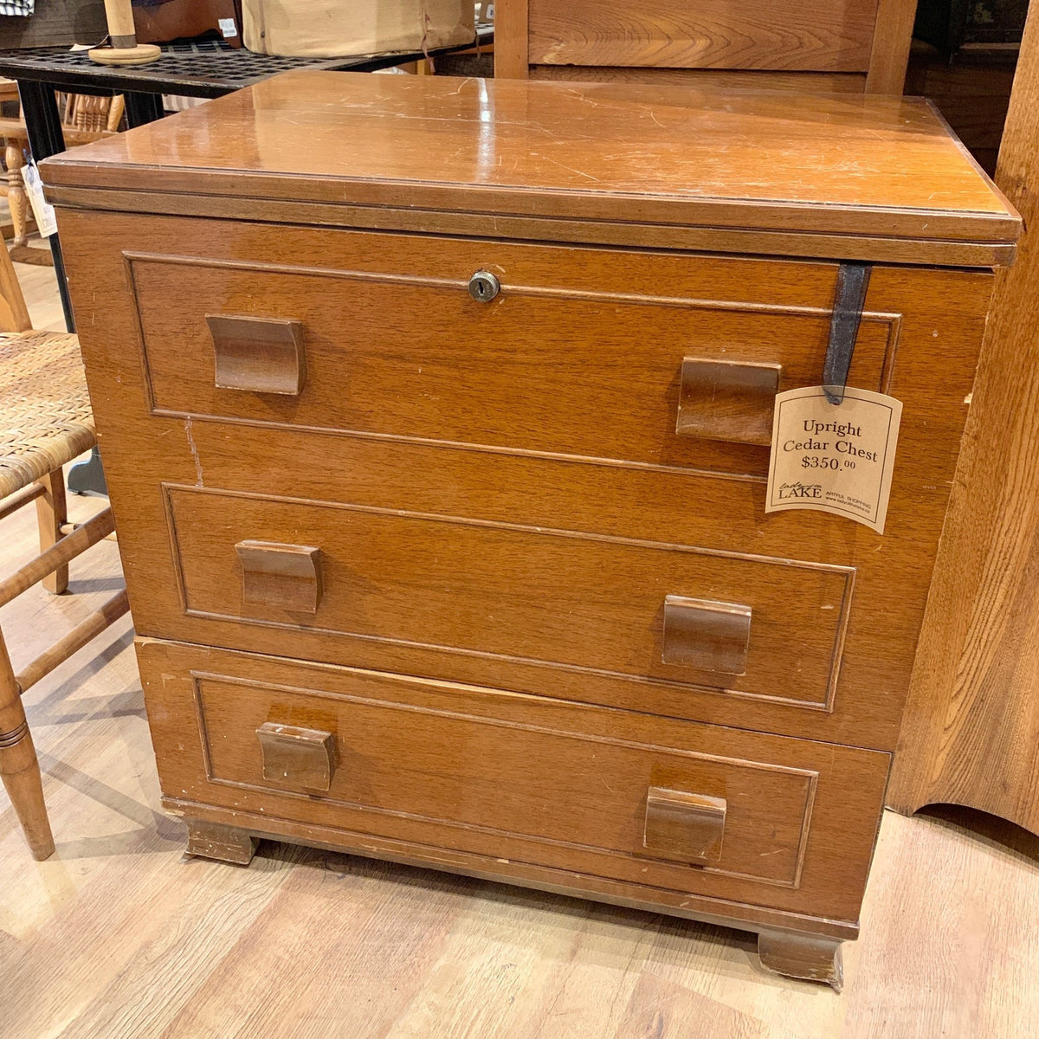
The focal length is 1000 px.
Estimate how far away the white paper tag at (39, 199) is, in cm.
144.8
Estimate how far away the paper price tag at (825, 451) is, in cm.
80.9
